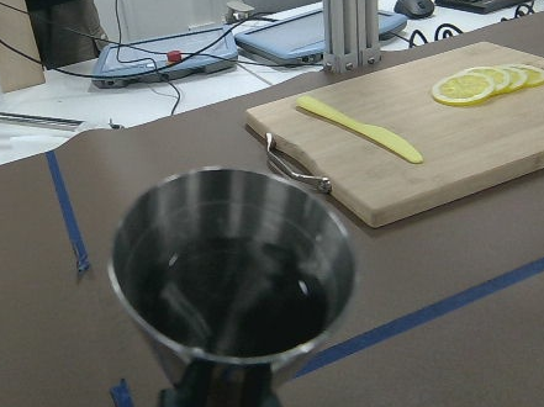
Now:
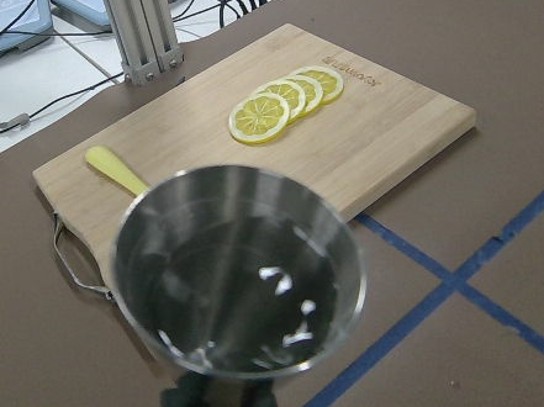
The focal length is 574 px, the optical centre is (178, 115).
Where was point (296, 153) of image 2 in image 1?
[502, 113]
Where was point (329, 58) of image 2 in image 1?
[530, 62]
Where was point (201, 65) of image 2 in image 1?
[400, 62]
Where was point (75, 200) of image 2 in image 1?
[287, 126]
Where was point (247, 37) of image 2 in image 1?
[441, 51]
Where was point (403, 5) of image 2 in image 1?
out of view
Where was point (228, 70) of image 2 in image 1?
[428, 64]
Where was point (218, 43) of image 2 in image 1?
[414, 53]
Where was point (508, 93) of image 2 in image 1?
out of view
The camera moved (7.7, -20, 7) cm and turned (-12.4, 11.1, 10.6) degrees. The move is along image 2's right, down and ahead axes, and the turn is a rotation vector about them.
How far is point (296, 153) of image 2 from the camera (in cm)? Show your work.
Match in image 1: (502, 113)
Lens distortion: small
Corrected for the turn = (502, 113) rotated by (12.4, -11.1, -10.6) degrees = (360, -55)
Parallax in y = -55 - 153 = -208 px
Pixels from centre = -55 - 115 = -170 px
Depth = (focal length * move down - pixels from centre * move ahead) / parallax = (574 * (-20) - (-170) * 7) / (-208) = (-11480 - (-1190)) / (-208) = -10290 / (-208) = 49.5 cm
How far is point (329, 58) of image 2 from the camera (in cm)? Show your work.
Match in image 1: (530, 62)
Lens distortion: small
Corrected for the turn = (530, 62) rotated by (12.4, -11.1, -10.6) degrees = (380, -109)
Parallax in y = -109 - 58 = -167 px
Pixels from centre = -109 - 115 = -224 px
Depth = (focal length * move down - pixels from centre * move ahead) / parallax = (574 * (-20) - (-224) * 7) / (-167) = (-11480 - (-1568)) / (-167) = -9912 / (-167) = 59.4 cm
